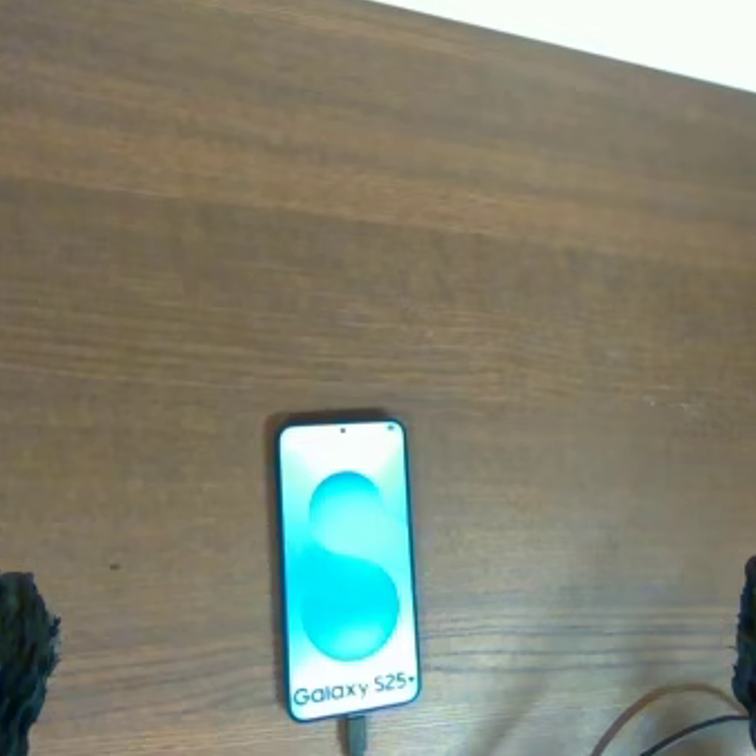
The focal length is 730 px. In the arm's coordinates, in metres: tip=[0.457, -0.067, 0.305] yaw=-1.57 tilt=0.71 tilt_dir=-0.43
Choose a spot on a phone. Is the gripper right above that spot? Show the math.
Phone: pixel (344, 485)
Spot straight below the gripper: (193, 515)
Error right in the image ≈ 0.080 m
Error up in the image ≈ 0.017 m
Image right, in the arm's axes = (cos(yaw), sin(yaw)) = (cos(-1.57), sin(-1.57)) = (0.001, -1.000)
Image up, in the arm's axes = (-sin(yaw), cos(yaw)) = (1.000, 0.001)
Move = error right × image right + error up × image up = 0.080 × (0.001, -1.000) + 0.017 × (1.000, 0.001) = (0.017, -0.080) m
Goal = tip + move = (0.457, -0.067) + (0.017, -0.080) = (0.474, -0.147) m
Length of the move = √(0.017² + (-0.080)²) = 0.082 m
Lined up (within 0.02 m)? 0.082 ≥ 0.02, so no
